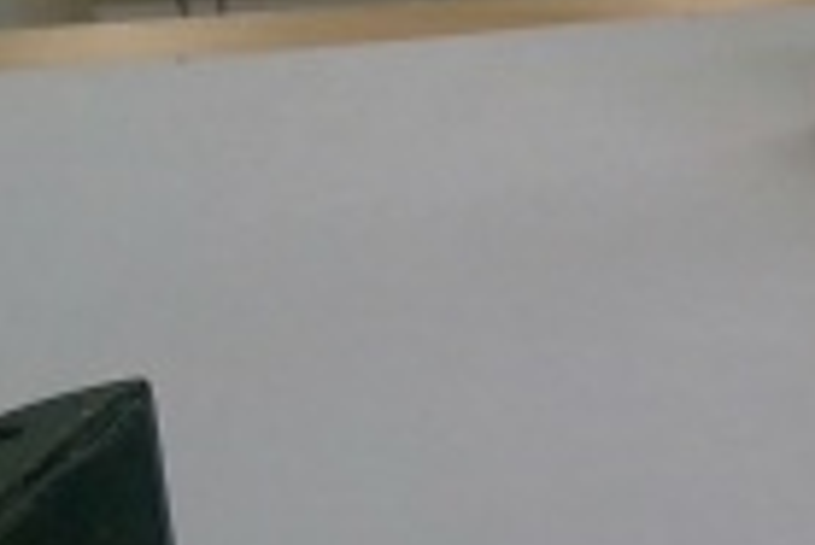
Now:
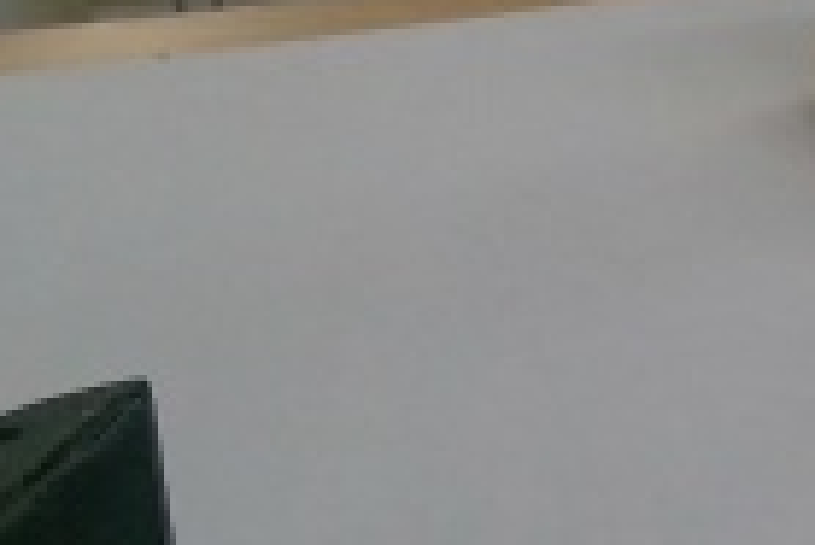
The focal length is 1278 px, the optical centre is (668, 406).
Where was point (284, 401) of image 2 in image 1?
[299, 405]
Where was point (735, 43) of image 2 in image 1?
[747, 67]
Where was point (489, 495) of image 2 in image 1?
[502, 506]
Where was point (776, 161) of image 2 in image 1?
[787, 185]
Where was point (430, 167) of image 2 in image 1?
[445, 178]
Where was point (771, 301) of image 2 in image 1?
[781, 324]
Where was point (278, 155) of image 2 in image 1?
[294, 161]
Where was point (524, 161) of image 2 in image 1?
[538, 176]
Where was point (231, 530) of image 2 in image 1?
[246, 532]
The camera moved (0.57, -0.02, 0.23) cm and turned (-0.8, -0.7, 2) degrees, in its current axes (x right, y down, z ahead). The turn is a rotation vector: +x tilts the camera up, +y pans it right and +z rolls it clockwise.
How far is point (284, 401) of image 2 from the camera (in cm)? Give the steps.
Match in image 1: (299, 405)
Lens distortion: small
Corrected for the turn = (299, 405) rotated by (0.8, 0.7, -2) degrees = (316, 400)
Parallax in x = 316 - 284 = 32 px
Pixels from centre = 316 - 668 = -352 px
Depth = (focal length * move right - pixels from centre * move ahead) / parallax = (1278 * 0.57 - (-352) * 0.23) / 32 = (728.46 - (-80.96)) / 32 = 809.42 / 32 = 25.3 cm
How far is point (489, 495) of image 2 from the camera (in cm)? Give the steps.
Match in image 1: (502, 506)
Lens distortion: small
Corrected for the turn = (502, 506) rotated by (0.8, 0.7, -2) degrees = (521, 493)
Parallax in x = 521 - 489 = 32 px
Pixels from centre = 521 - 668 = -147 px
Depth = (focal length * move right - pixels from centre * move ahead) / parallax = (1278 * 0.57 - (-147) * 0.23) / 32 = (728.46 - (-33.81)) / 32 = 762.27 / 32 = 23.8 cm
